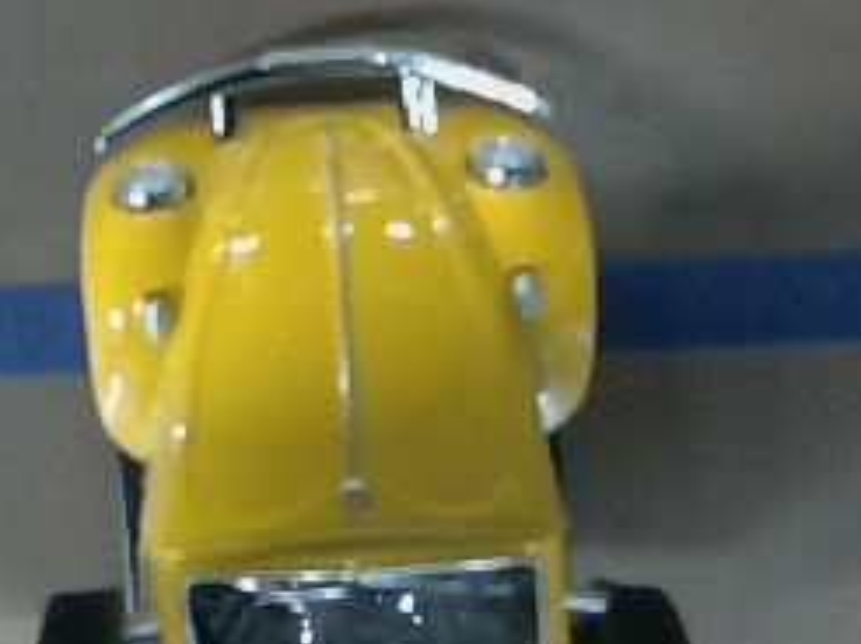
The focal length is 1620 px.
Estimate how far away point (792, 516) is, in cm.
17.7
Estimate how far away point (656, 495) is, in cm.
17.6
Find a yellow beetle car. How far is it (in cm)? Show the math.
Pixel: (334, 232)
Opposite edges: (141, 495), (558, 495)
Apparent size = 558 - 141 = 417 px
Physical size ≈ 3.4 cm
Distance from the camera = focal length × physical size / apparent size = 1620 × 3.4 / 417 = 13.2 cm
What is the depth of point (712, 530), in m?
0.177
